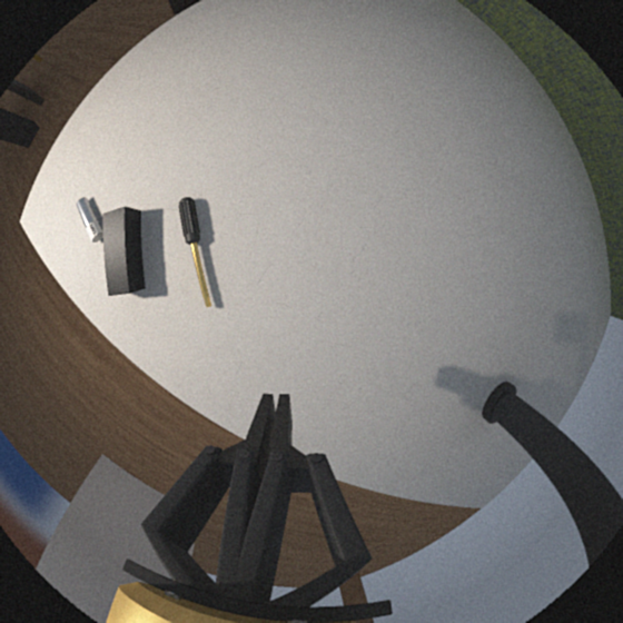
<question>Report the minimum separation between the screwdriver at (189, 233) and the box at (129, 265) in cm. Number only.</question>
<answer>5</answer>
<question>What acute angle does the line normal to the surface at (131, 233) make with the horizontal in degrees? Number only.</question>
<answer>0</answer>
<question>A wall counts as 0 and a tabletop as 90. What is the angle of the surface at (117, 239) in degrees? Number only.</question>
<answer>90</answer>
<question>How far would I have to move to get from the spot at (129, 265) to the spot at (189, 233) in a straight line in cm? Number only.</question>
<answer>7</answer>
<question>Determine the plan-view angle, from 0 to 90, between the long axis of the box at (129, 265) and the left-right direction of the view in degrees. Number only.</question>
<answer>88</answer>
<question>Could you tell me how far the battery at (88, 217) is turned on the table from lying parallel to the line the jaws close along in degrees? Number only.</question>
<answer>57</answer>
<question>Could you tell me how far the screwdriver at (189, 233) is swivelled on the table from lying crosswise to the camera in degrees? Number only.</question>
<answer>79</answer>
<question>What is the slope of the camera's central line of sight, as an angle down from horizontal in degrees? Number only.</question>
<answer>75</answer>
